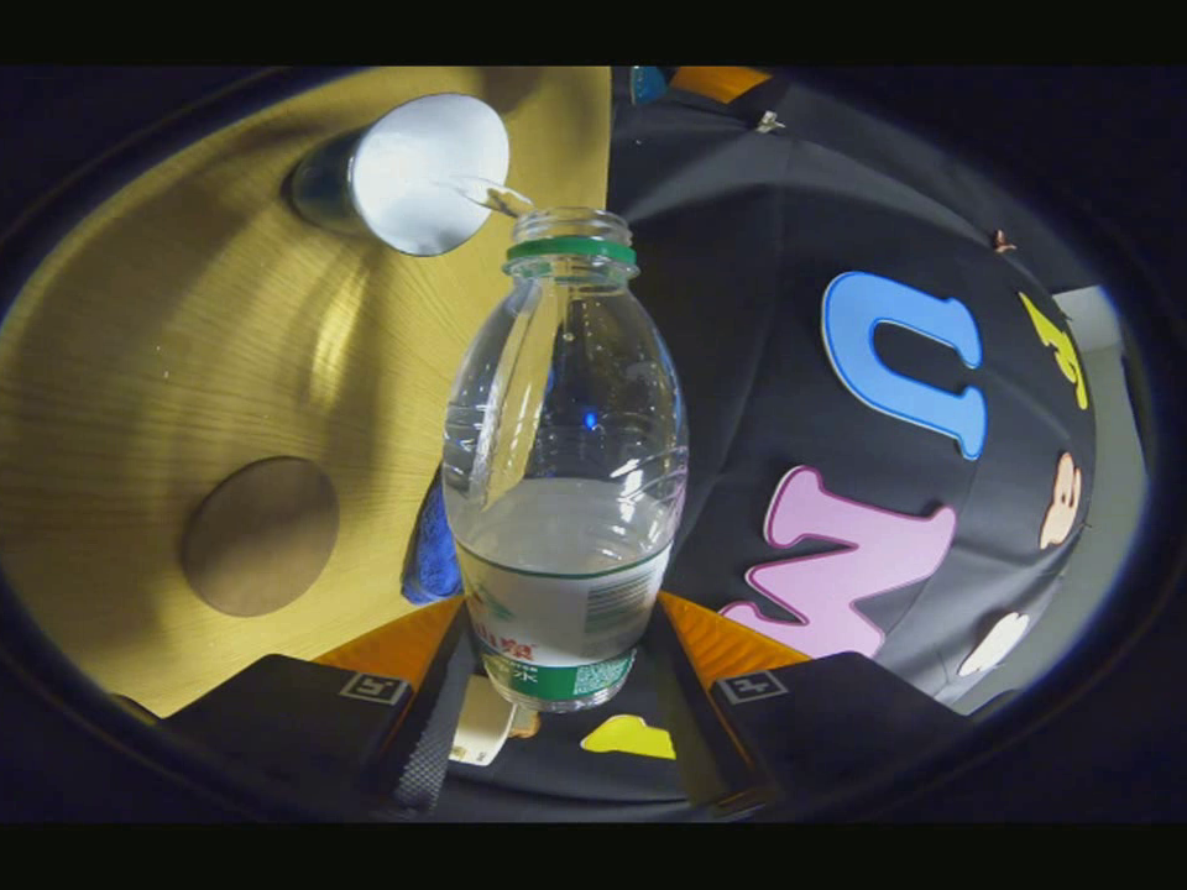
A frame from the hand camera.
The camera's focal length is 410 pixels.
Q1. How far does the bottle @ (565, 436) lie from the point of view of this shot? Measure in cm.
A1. Looks like 8.6 cm.

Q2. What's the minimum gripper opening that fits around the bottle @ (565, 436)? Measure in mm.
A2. Looks like 60 mm.

